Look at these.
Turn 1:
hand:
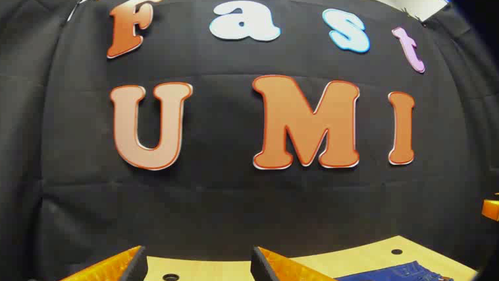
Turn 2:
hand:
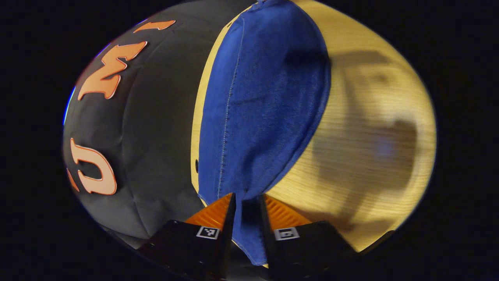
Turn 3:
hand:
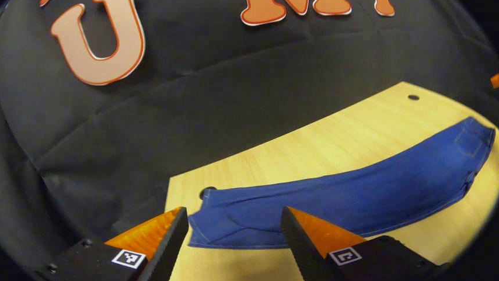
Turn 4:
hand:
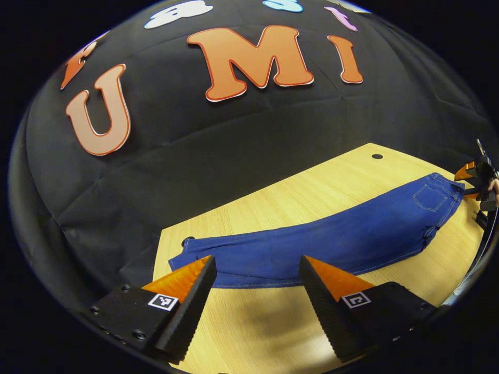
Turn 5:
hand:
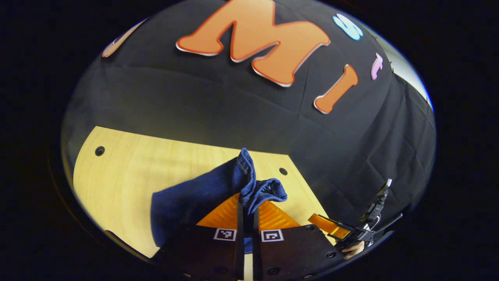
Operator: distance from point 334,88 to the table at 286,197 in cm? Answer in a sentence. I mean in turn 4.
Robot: In the real scene, point 334,88 and the table at 286,197 are separated by 53.0 centimetres, point to point.
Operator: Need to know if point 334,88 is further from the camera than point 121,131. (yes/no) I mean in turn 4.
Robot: yes
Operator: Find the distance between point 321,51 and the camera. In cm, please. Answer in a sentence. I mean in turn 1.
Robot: Measured from the camera, point 321,51 is 60.5 centimetres away.
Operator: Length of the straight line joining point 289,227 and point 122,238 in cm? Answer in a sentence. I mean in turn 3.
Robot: A straight line from point 289,227 to point 122,238 would be 11.9 centimetres long.
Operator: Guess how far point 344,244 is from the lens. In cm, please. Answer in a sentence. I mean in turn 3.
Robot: The camera is separated from point 344,244 by 8.5 centimetres.
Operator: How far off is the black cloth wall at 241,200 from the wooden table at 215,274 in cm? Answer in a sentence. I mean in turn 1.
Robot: The vector from the wooden table at 215,274 to the black cloth wall at 241,200 has a length of 29.4 centimetres.
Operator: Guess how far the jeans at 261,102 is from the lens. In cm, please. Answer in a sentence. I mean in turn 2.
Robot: Along the camera's viewing axis, the jeans at 261,102 are 14.1 centimetres out.
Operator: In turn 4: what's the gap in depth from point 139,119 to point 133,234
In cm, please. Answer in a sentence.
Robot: Measured from the camera, point 133,234 sits behind point 139,119 by 18.0 centimetres.
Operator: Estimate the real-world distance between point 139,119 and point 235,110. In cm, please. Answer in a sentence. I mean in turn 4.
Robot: In the real scene, point 139,119 and point 235,110 are separated by 30.0 centimetres, point to point.
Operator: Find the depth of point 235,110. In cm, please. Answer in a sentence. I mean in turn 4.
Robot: Relative to the camera, point 235,110 sits at a depth of 46.6 centimetres.
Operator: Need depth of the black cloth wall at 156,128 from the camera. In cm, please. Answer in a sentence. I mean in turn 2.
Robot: The depth of the black cloth wall at 156,128 is 40.8 centimetres.
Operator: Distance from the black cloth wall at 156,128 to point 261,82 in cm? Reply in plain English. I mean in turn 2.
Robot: Straight-line distance, point 261,82 to the black cloth wall at 156,128: 48.2 centimetres.
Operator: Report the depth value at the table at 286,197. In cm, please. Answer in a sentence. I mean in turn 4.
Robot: The distance from the camera to the table at 286,197 is 57.2 centimetres.
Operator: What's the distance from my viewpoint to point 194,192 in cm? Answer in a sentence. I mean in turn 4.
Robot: From the lens, point 194,192 is about 58.3 centimetres away.
